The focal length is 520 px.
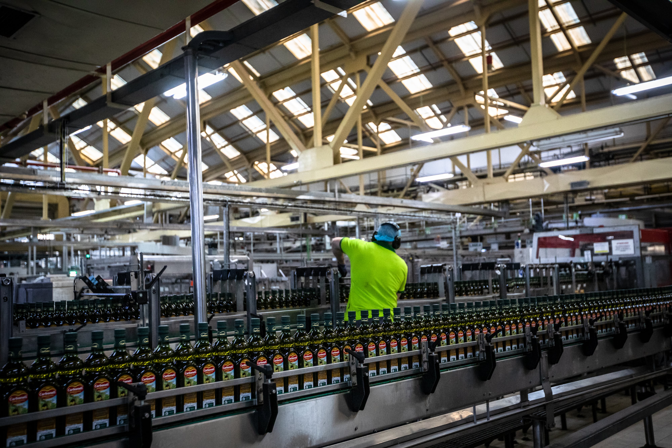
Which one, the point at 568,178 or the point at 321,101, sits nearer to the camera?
the point at 568,178

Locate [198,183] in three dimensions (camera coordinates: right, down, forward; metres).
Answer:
(-0.98, -0.28, 3.71)

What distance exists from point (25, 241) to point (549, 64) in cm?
1322

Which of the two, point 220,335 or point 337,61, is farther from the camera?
point 337,61

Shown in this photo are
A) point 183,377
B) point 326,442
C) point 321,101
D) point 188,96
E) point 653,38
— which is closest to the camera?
point 183,377

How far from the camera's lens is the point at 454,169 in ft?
51.1

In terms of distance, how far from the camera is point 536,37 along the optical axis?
712cm

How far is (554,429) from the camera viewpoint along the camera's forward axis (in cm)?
545

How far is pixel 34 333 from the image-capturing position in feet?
13.1

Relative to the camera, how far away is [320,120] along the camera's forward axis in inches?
316

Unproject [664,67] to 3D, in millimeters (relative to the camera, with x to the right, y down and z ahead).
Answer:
(8377, -3993, 13352)

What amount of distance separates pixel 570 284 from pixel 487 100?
3.81m

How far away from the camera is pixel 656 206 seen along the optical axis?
14.4m

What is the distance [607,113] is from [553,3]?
20.0 feet

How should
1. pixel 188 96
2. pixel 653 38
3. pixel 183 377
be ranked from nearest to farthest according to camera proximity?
pixel 183 377
pixel 188 96
pixel 653 38

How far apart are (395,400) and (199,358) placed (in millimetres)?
1070

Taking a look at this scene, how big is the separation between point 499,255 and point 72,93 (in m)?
10.5

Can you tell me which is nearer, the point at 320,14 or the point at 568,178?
the point at 320,14

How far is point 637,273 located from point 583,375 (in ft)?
9.49

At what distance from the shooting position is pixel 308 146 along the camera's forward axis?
685 inches

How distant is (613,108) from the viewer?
20.6ft

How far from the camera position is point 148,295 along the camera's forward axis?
3447 millimetres

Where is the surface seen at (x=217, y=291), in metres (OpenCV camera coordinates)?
(-1.40, 0.79, 6.19)
